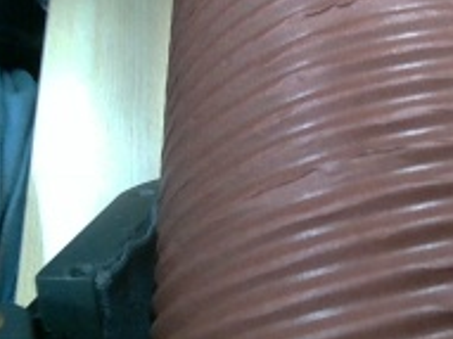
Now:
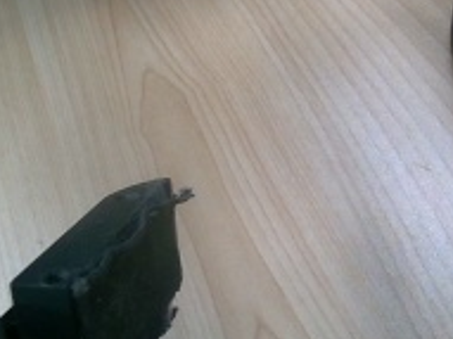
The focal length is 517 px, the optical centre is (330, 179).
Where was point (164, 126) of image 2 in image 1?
hidden
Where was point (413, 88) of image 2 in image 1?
out of view
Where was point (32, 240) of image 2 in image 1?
hidden
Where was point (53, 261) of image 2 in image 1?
on the gripper
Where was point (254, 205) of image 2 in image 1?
hidden
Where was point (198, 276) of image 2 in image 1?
out of view
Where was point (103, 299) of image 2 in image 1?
on the gripper
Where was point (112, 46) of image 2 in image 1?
hidden
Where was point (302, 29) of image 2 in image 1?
out of view
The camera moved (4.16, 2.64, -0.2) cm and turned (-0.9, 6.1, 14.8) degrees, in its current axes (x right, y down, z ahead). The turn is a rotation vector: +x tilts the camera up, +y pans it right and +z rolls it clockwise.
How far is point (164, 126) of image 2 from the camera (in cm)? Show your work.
Same point in image 1: hidden, so can't triangulate
Depth ≈ 21.7 cm
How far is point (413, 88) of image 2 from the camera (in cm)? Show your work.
Same point in image 1: out of view, so can't triangulate
Depth ≈ 21.4 cm
